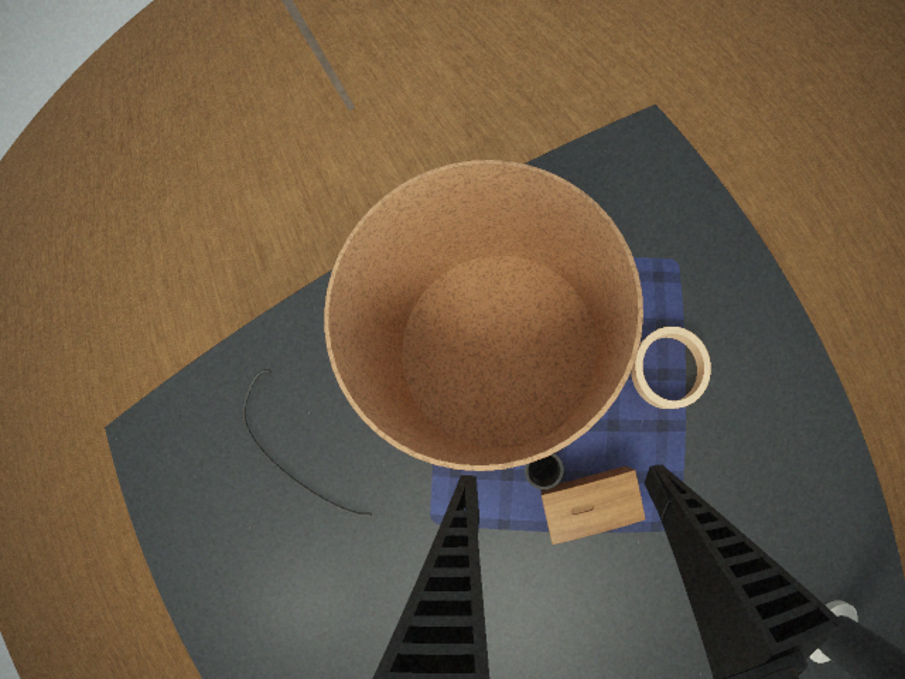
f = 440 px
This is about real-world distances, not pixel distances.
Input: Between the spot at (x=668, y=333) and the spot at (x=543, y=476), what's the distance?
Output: 21 cm
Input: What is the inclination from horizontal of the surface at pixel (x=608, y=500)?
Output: 0 deg
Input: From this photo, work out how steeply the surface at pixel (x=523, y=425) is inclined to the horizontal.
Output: 0 deg
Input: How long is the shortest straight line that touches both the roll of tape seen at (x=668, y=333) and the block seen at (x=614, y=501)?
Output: 8 cm
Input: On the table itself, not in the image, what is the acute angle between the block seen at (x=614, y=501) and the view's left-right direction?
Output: 13 deg
